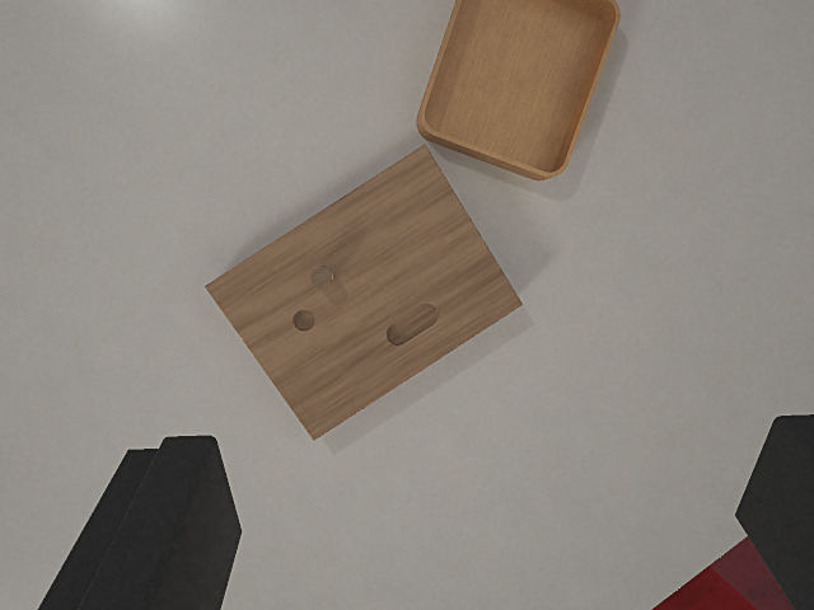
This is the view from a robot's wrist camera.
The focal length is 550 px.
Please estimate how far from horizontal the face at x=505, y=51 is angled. 0 deg
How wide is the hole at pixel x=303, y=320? 1 cm
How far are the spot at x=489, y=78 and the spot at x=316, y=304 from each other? 14 cm
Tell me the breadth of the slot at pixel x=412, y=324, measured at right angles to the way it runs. 1 cm
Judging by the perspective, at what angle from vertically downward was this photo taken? 8 deg
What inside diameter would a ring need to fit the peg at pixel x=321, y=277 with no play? 1 cm
